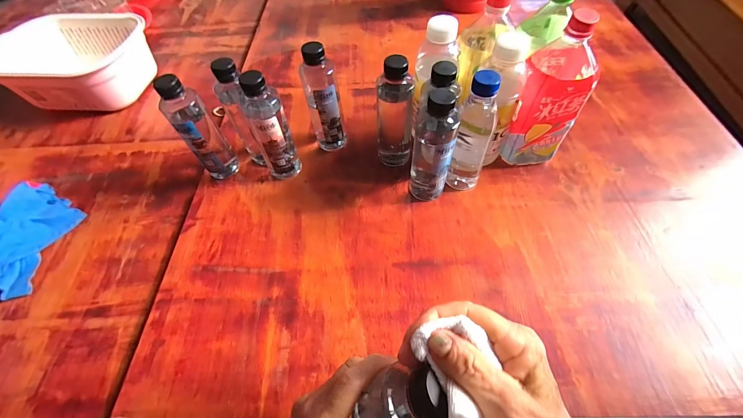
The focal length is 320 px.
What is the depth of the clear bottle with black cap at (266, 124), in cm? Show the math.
Edge pixels: (248, 70), (289, 178)
Real size: about 17.4 cm
Size in pixels = sqrt((289 - 248)^2 + (178 - 70)^2) = 116 px
Depth = focal length * real size / size in pixels = 320 * 17.4 / 116 = 48.0 cm
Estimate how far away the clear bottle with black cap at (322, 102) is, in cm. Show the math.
Edge pixels: (310, 41), (333, 151)
Real size: about 18.0 cm
Size in pixels = sqrt((333 - 310)^2 + (151 - 41)^2) = 112 px
Depth = focal length * real size / size in pixels = 320 * 18.0 / 112 = 51.4 cm
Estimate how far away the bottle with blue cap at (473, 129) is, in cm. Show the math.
Edge pixels: (487, 69), (463, 190)
Real size: about 17.2 cm
Size in pixels = sqrt((487 - 463)^2 + (190 - 69)^2) = 123 px
Depth = focal length * real size / size in pixels = 320 * 17.2 / 123 = 44.7 cm
